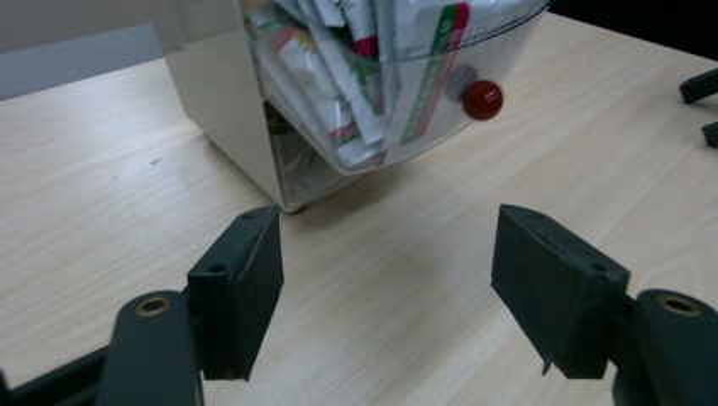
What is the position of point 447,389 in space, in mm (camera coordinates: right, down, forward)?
(46, 97, 191)

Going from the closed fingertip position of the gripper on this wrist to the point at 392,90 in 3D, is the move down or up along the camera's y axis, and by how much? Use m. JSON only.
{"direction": "up", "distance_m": 0.050}

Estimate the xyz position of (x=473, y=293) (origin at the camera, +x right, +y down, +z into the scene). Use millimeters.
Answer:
(71, 57, 230)

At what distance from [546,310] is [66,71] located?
2168mm

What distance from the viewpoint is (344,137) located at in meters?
0.158

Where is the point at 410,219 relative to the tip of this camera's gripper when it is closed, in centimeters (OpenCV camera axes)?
(2.8, 0.4, 15.9)

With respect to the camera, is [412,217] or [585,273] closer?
[585,273]

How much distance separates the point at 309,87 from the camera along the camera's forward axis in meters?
0.161

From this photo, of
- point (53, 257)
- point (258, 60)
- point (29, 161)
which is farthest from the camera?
point (29, 161)

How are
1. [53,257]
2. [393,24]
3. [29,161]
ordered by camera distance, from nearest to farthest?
1. [393,24]
2. [53,257]
3. [29,161]

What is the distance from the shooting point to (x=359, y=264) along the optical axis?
0.244m

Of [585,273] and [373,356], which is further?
[373,356]

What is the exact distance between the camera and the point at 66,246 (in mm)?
250

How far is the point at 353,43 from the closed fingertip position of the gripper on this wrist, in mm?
81

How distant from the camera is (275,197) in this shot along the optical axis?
249mm

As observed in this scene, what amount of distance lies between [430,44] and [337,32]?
44 mm

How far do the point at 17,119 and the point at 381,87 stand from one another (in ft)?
1.330

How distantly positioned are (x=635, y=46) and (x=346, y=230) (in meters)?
0.509

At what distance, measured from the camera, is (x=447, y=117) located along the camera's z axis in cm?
16.6

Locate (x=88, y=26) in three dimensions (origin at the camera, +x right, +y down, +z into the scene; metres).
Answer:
(-0.937, -0.615, 1.264)

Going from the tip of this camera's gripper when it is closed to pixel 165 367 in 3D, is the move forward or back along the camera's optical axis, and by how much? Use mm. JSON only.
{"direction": "back", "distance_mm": 62}

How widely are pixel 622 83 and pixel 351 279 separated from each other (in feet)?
1.335

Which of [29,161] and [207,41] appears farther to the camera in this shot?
[29,161]

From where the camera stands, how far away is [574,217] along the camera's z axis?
0.276 metres

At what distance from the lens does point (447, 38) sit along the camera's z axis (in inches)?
5.02

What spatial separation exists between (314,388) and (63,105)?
0.391m

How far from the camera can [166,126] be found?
13.85 inches
